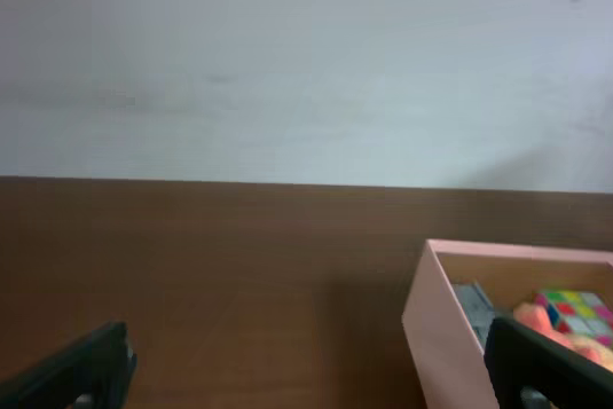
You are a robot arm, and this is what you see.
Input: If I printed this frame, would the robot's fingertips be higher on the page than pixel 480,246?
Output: no
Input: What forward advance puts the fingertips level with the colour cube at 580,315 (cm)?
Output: 19 centimetres
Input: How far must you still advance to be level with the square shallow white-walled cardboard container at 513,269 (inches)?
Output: 9 inches
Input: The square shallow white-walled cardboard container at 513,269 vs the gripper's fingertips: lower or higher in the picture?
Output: higher
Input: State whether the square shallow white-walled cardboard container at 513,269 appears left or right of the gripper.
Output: right
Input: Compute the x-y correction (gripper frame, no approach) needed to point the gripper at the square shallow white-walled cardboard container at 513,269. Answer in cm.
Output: right 19 centimetres, down 14 centimetres
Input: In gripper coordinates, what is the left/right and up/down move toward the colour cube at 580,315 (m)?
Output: right 0.24 metres, down 0.16 metres
